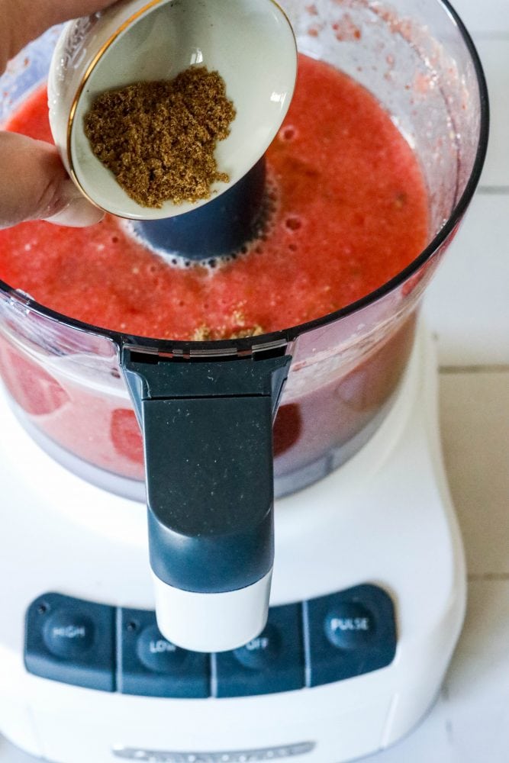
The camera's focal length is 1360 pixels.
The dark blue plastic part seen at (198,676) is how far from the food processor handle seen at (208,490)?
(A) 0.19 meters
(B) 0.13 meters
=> (B) 0.13 meters
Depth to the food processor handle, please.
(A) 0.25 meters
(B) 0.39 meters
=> (B) 0.39 meters
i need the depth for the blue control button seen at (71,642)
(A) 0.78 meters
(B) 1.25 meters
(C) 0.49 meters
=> (C) 0.49 meters
